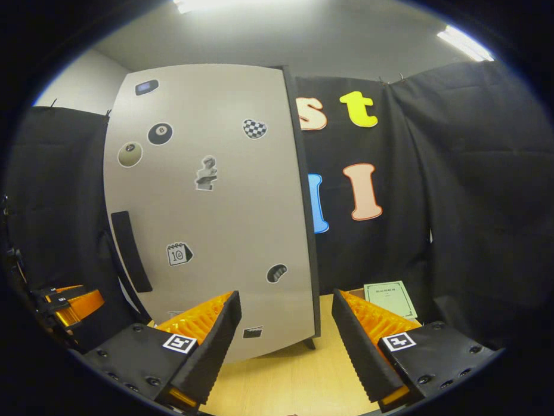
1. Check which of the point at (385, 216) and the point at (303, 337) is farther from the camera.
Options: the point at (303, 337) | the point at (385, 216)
the point at (385, 216)
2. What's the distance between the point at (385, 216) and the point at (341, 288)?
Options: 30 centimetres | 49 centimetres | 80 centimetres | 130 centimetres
49 centimetres
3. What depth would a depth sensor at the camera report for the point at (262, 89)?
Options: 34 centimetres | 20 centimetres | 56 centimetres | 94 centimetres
34 centimetres
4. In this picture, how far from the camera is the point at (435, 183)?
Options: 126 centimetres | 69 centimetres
69 centimetres
